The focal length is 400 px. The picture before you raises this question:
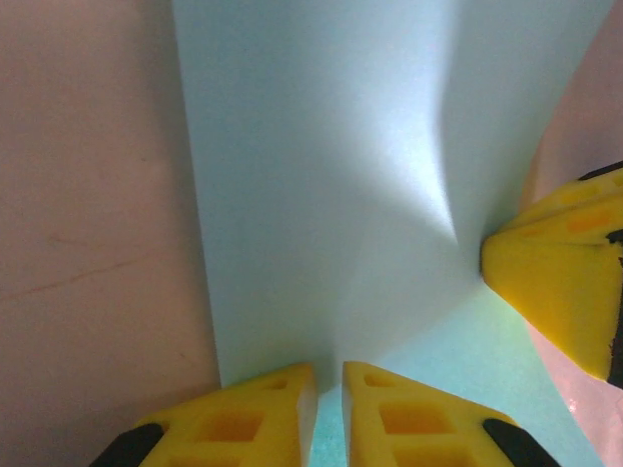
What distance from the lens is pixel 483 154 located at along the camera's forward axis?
0.10m

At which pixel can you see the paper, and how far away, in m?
(324, 196), 0.081 m

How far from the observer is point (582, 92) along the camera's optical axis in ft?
0.39

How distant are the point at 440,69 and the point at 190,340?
0.255 feet

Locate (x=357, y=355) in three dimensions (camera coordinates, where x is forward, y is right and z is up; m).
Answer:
(0.101, 0.012, -0.031)

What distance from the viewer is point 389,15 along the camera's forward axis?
3.02 inches

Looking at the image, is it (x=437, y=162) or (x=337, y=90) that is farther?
(x=437, y=162)

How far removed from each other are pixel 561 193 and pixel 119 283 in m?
0.12

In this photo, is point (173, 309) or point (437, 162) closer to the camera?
point (173, 309)

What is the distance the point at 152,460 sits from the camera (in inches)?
2.16

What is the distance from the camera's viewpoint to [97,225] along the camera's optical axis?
0.196 feet

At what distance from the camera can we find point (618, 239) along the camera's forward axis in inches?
3.14

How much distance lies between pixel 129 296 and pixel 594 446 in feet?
0.93

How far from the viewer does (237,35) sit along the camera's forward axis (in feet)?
0.21

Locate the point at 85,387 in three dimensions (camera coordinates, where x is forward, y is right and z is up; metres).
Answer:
(0.065, -0.038, -0.026)

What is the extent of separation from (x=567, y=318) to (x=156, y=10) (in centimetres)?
10.5

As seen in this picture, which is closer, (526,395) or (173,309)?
(173,309)

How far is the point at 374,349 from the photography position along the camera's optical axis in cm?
10.3
